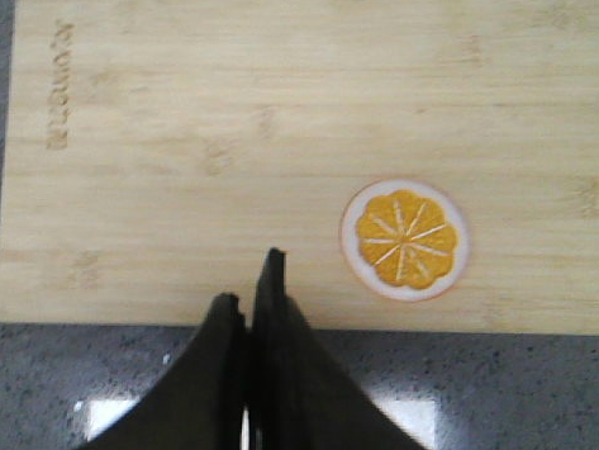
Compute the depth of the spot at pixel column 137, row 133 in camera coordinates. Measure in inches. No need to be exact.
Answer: 12
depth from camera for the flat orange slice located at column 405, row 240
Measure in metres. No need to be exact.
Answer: 0.29
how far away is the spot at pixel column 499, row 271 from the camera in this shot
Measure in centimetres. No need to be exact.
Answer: 30
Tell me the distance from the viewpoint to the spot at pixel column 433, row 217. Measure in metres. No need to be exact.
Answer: 0.30
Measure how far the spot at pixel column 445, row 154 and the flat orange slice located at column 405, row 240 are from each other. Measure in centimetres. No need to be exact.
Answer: 5
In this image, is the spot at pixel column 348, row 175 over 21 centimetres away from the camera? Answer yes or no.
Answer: Yes.
